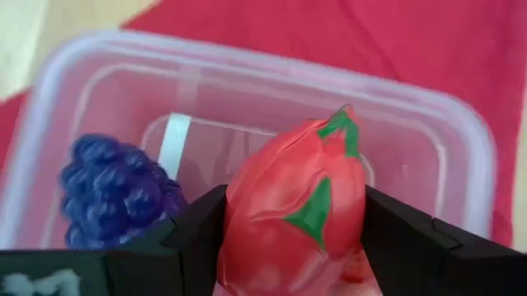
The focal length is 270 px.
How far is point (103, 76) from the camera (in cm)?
11.1
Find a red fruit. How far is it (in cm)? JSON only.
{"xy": [295, 210], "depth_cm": 7.7}
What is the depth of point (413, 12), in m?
0.153
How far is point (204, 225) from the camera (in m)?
0.073
